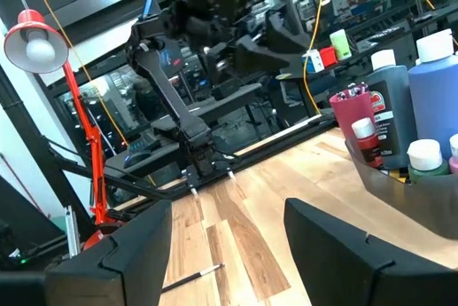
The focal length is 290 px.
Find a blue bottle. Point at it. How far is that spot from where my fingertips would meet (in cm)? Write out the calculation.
Where the fingertips would meet: at (234, 209), depth ≈ 10.9 cm
Blue bottle: at (441, 76), depth ≈ 28.0 cm
Forward = object depth - fingertip depth = 28.0 - 10.9 = 17.1 cm
Right of the fingertips ≈ 22.0 cm
Down from the fingertips ≈ -10.0 cm
Straight-line distance = sqrt(forward^2 + right^2 + down^2) = sqrt(17.1^2 + 22.0^2 + (-10.0)^2) = 29.6 cm
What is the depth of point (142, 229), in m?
0.078
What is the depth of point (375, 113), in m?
0.402
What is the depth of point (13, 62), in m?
0.629
